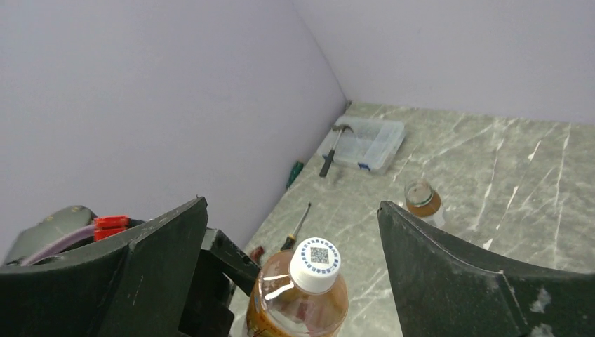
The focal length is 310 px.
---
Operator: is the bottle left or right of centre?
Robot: right
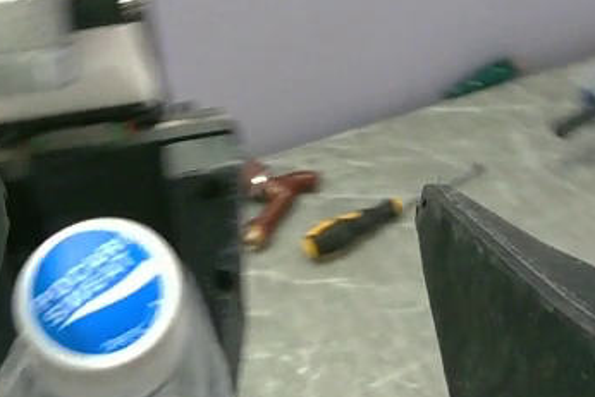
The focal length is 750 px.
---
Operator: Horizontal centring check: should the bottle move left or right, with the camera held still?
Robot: right
